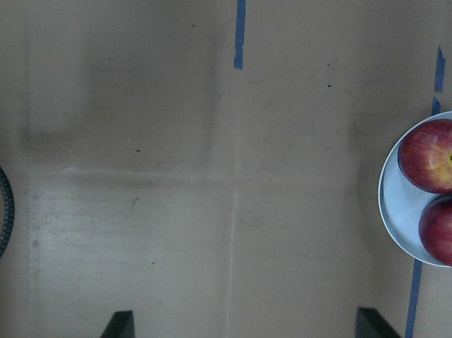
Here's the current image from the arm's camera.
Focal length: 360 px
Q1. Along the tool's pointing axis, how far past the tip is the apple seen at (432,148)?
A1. ~21.3 cm

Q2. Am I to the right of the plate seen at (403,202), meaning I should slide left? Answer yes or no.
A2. no

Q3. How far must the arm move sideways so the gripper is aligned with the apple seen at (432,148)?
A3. right 20.2 cm

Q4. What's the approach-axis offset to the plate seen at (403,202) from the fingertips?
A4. ~27.5 cm

